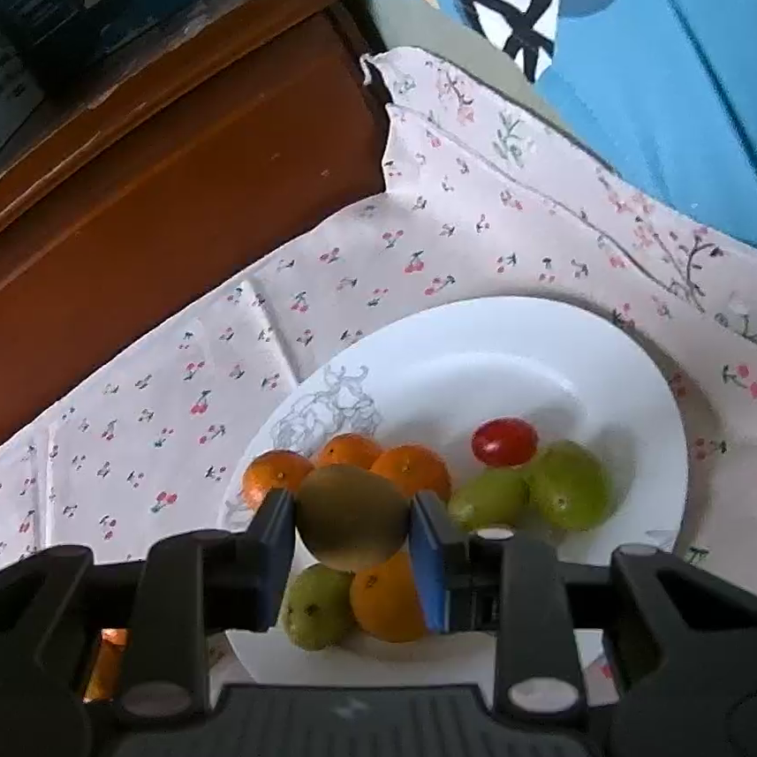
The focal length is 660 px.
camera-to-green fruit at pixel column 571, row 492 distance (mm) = 213
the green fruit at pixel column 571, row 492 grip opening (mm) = 28
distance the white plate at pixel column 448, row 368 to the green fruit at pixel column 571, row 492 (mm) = 112
